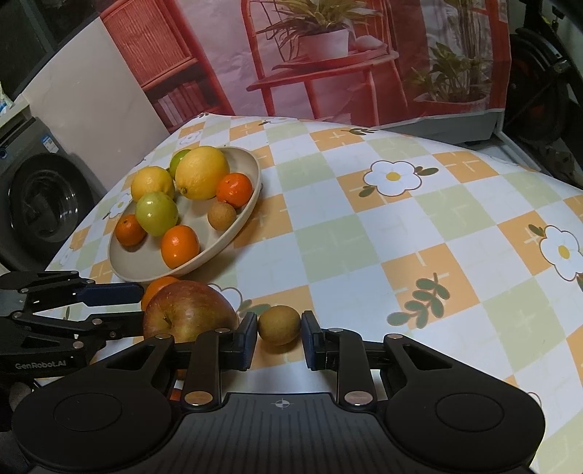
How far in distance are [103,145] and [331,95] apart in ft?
3.326

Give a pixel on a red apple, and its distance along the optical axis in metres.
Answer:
[187, 313], 0.147 metres

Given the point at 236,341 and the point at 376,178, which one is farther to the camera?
the point at 376,178

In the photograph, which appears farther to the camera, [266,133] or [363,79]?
[363,79]

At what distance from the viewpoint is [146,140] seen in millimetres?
1024

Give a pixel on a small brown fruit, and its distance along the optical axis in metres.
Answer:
(279, 325), 0.145 metres

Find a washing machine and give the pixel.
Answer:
(39, 204)

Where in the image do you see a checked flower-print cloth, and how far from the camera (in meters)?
[400,237], 0.197 meters

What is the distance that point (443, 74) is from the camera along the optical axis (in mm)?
622

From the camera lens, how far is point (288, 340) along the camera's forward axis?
149 mm

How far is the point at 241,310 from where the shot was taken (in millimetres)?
204

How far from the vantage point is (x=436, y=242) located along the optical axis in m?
0.183

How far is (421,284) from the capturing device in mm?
169

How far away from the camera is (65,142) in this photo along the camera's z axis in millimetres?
916

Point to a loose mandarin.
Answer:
(157, 286)

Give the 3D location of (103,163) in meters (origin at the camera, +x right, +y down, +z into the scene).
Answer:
(-0.848, -0.441, 1.064)

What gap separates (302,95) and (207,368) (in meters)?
0.809

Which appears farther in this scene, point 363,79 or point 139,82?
point 363,79

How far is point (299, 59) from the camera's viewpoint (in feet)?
2.005

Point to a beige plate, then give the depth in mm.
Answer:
(248, 161), 287 mm

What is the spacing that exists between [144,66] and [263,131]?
0.514m

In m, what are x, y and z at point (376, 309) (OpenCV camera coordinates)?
(0.065, 0.037, 0.170)

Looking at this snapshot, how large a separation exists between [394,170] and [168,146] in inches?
16.44
